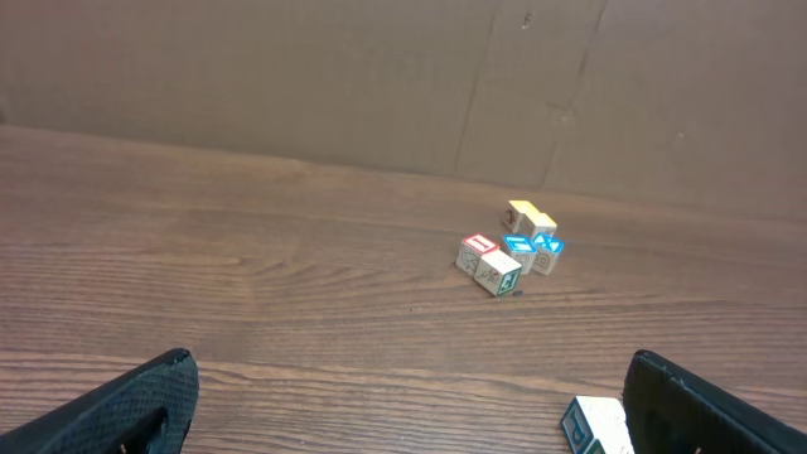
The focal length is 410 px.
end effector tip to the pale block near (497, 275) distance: 30.5 cm
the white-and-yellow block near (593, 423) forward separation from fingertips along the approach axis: 10.5 cm
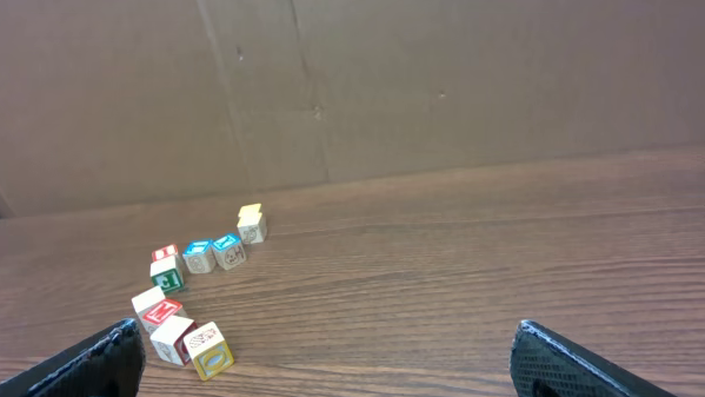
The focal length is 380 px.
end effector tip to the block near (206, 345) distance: 26.3 cm
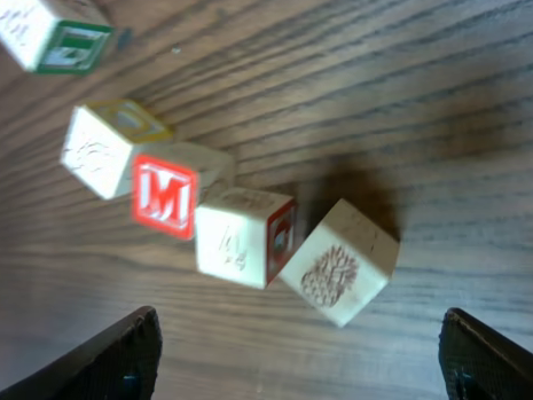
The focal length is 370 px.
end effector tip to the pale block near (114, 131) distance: 10.8 cm
